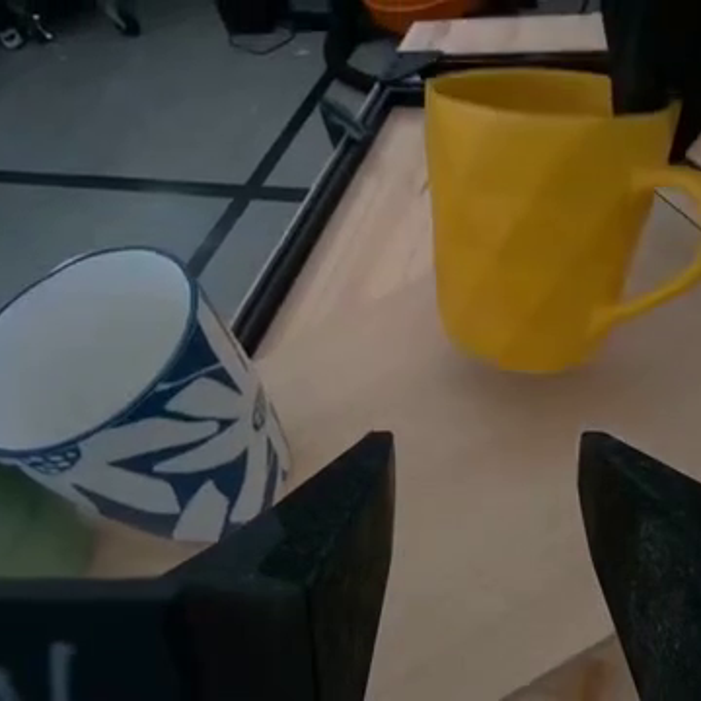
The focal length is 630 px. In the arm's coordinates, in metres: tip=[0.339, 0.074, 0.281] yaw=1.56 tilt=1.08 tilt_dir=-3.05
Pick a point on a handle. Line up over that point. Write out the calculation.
Handle: at (676, 176)
Where the gripper would land: (551, 681)
Offset right in the image ≈ 0.060 m
Offset up in the image ≈ 0.115 m
Image right, in the arm's axes = (cos(yaw), sin(yaw)) = (cos(1.56), sin(1.56)) = (0.011, 1.000)
Image up, in the arm's axes = (-sin(yaw), cos(yaw)) = (-1.000, 0.011)
Move = offset right × image right + offset up × image up = 0.060 × (0.011, 1.000) + 0.115 × (-1.000, 0.011) = (-0.114, 0.061) m
Goal = tip + move = (0.339, 0.074) + (-0.114, 0.061) = (0.225, 0.135) m
Distance to move = √((-0.114)² + 0.061²) = 0.129 m
Lined up before moving (within 0.02 m)? 0.129 ≥ 0.02, so no
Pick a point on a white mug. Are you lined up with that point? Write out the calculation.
White mug: at (113, 400)
Where the gripper would land: (551, 681)
Offset right in the image ≈ -0.115 m
Offset up in the image ≈ 0.055 m
Image right, in the arm's axes = (cos(yaw), sin(yaw)) = (cos(1.56), sin(1.56)) = (0.011, 1.000)
Image up, in the arm's axes = (-sin(yaw), cos(yaw)) = (-1.000, 0.011)
Move = offset right × image right + offset up × image up = -0.115 × (0.011, 1.000) + 0.055 × (-1.000, 0.011) = (-0.056, -0.114) m
Goal = tip + move = (0.339, 0.074) + (-0.056, -0.114) = (0.283, -0.040) m
Distance to move = √((-0.056)² + (-0.114)²) = 0.127 m
Lined up (within 0.02 m)? 0.127 ≥ 0.02, so no
